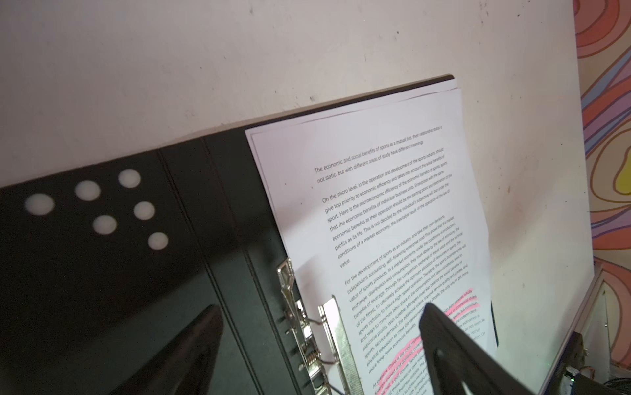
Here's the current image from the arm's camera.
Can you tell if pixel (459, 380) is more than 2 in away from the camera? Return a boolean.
true
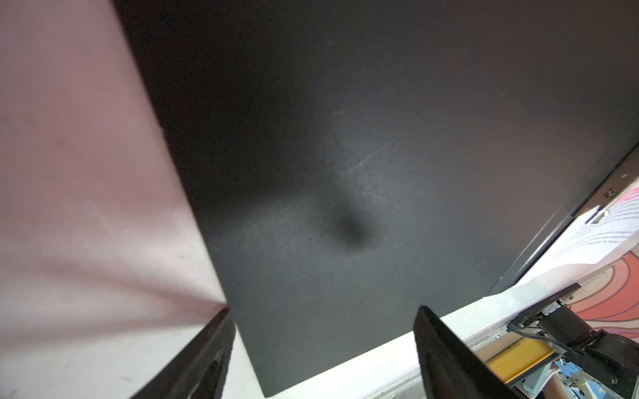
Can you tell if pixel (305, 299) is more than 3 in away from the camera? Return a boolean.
true
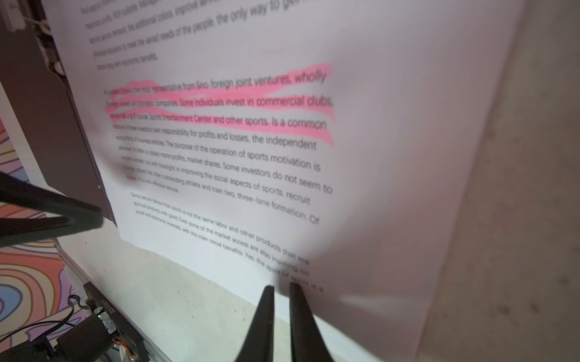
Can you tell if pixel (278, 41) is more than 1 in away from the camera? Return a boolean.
true
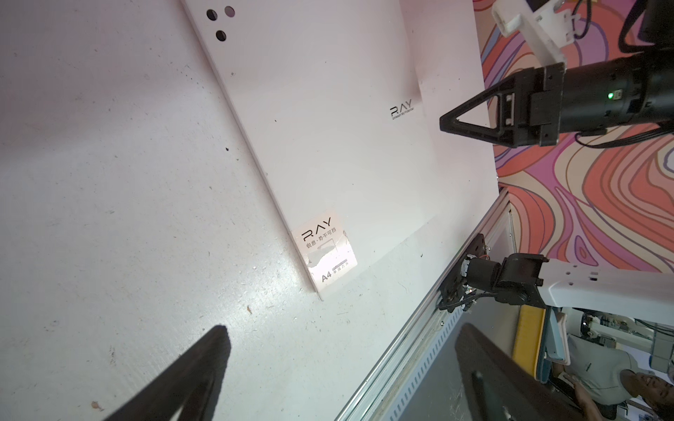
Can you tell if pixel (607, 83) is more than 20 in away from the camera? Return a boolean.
false
